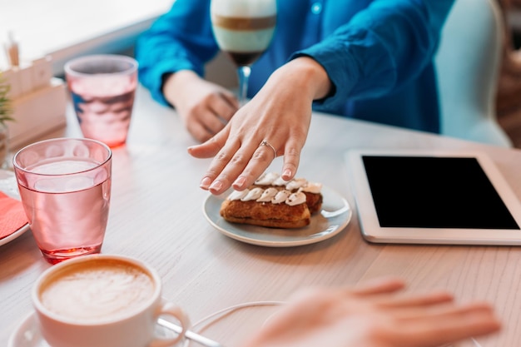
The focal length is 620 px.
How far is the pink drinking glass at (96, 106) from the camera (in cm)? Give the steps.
Opposite edges: (110, 54), (110, 147)
Actual span ~ 15.9 cm
Apparent span = 147 - 54 = 93 px
Depth = focal length * actual span / apparent span = 620 * 15.9 / 93 = 106.0 cm
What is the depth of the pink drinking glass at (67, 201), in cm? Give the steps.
Opposite edges: (60, 137), (60, 262)
Actual span ~ 14.3 cm
Apparent span = 262 - 137 = 125 px
Depth = focal length * actual span / apparent span = 620 * 14.3 / 125 = 70.9 cm
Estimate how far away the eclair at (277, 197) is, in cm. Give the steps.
Opposite edges: (227, 196), (320, 209)
Actual span ~ 12.3 cm
Apparent span = sqrt((320 - 227)**2 + (209 - 196)**2) = 94 px
Depth = focal length * actual span / apparent span = 620 * 12.3 / 94 = 81.1 cm
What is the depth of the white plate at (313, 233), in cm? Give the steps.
Opposite edges: (205, 218), (351, 211)
Actual span ~ 19.0 cm
Apparent span = sqrt((351 - 205)**2 + (218 - 211)**2) = 146 px
Depth = focal length * actual span / apparent span = 620 * 19.0 / 146 = 80.7 cm
